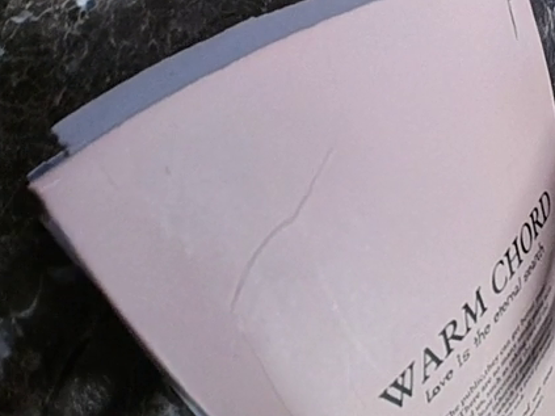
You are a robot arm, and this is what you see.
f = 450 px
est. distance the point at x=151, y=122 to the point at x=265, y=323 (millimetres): 38
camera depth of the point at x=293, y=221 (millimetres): 77
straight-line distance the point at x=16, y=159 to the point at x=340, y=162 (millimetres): 64
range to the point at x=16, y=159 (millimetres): 81
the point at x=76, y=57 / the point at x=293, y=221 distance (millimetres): 59
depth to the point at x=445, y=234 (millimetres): 99
